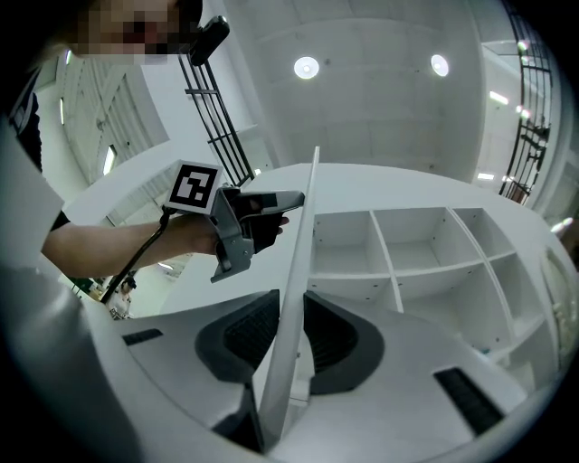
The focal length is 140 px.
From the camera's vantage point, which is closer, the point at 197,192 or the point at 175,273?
the point at 197,192

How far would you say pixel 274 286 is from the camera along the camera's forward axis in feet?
2.269

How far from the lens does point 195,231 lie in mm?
176

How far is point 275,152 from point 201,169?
3868 mm

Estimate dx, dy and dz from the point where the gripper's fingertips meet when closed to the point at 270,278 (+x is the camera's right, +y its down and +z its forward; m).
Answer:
(-0.105, 0.241, 0.624)

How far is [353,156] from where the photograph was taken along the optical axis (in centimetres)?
391.6

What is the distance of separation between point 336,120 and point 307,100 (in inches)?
40.28

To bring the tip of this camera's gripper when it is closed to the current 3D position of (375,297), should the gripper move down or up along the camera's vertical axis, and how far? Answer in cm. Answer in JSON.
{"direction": "down", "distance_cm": 21.3}

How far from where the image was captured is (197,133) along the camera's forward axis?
1.183 metres

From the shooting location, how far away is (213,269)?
0.900 meters

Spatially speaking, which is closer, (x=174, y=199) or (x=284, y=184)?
(x=174, y=199)

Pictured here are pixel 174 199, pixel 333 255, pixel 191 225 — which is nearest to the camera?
pixel 174 199

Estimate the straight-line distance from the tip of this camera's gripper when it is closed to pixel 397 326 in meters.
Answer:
0.083

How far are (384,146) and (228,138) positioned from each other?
14.177ft

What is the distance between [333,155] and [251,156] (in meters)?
2.562

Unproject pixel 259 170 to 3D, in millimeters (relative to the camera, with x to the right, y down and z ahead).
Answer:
(-992, -1749, 4040)

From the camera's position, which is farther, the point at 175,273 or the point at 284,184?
the point at 175,273

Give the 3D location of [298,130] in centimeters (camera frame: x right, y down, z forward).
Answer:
(24.6, -296.3, 372.9)

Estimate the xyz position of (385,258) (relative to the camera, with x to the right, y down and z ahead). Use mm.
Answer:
(302, 101, 380)

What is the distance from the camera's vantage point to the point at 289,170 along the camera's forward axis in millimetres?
2149

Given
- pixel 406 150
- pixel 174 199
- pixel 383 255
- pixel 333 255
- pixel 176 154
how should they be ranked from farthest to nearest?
pixel 406 150 > pixel 176 154 > pixel 333 255 > pixel 383 255 > pixel 174 199

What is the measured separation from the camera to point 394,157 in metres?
3.510

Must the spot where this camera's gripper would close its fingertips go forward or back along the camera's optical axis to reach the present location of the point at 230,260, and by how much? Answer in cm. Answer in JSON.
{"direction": "forward", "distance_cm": 6.8}

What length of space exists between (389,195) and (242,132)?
371.9 centimetres

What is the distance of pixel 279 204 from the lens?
194 millimetres

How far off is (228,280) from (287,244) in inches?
17.67

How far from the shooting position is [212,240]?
0.183 metres
